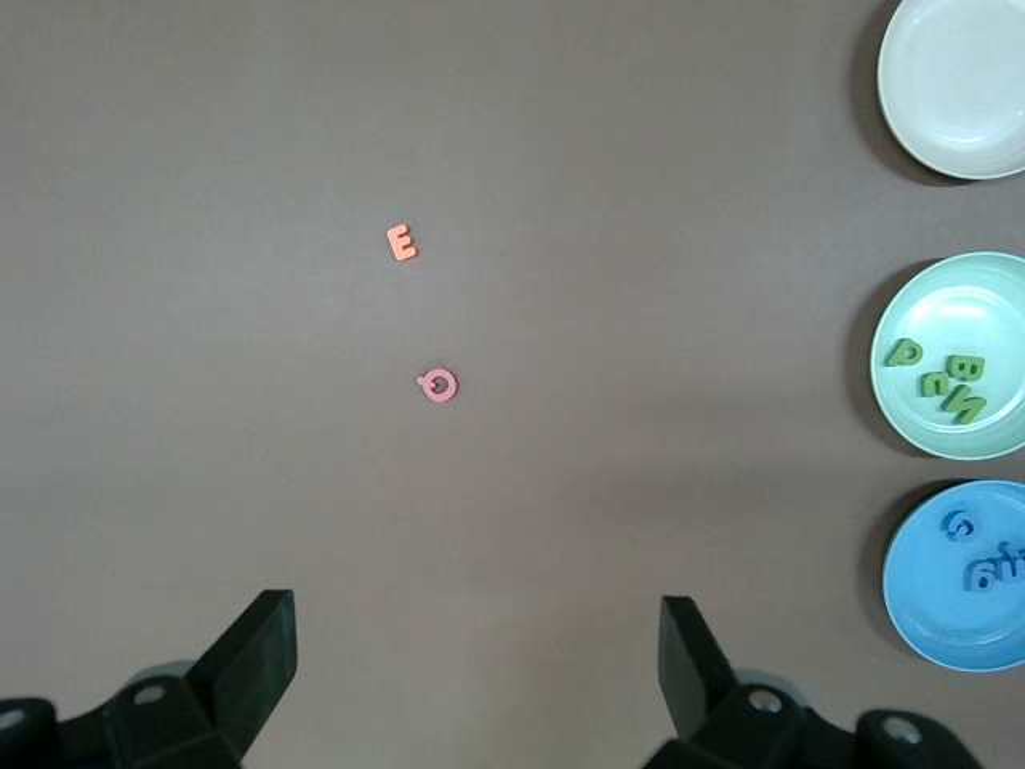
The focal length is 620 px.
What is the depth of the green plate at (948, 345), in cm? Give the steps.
Physical size ~ 18.9 cm
Edge pixels: (947, 260), (947, 457)
Size in pixels = 457 - 260 = 197 px
Depth = focal length * physical size / size in pixels = 620 * 18.9 / 197 = 59.5 cm
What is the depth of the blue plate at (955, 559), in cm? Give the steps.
Physical size ~ 18.7 cm
Edge pixels: (953, 487), (953, 668)
Size in pixels = 668 - 487 = 181 px
Depth = focal length * physical size / size in pixels = 620 * 18.7 / 181 = 64.1 cm
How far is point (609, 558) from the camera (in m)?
0.64
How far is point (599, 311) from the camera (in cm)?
61.3
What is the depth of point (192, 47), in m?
0.59
